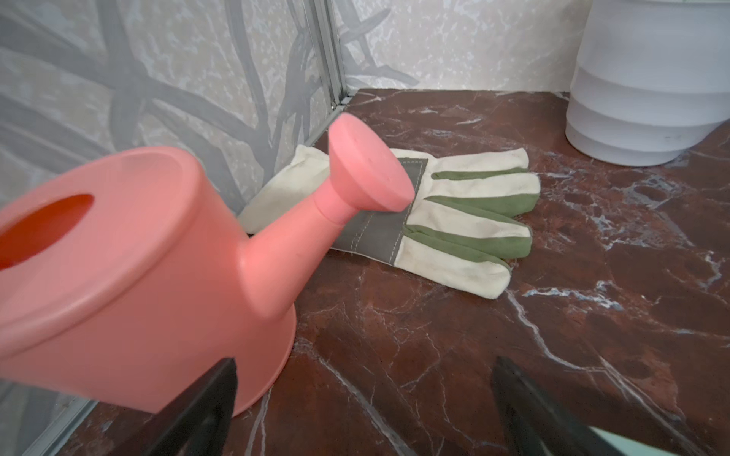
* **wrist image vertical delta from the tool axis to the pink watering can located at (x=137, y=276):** 4 centimeters up
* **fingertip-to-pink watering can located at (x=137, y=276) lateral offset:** 7 centimeters to the left
